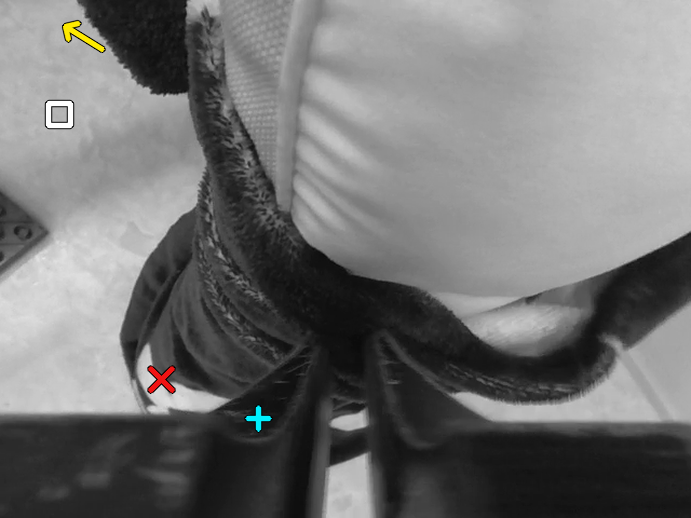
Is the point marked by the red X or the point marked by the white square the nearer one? The point marked by the red X is the nearer one.
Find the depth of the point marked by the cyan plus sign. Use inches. 2.9 inches or so.
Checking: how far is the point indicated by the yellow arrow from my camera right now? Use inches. I'd say 21.0 inches.
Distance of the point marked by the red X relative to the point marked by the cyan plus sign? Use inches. Somewhere around 10.1 inches.
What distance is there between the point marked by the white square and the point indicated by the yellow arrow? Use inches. 4.5 inches or so.
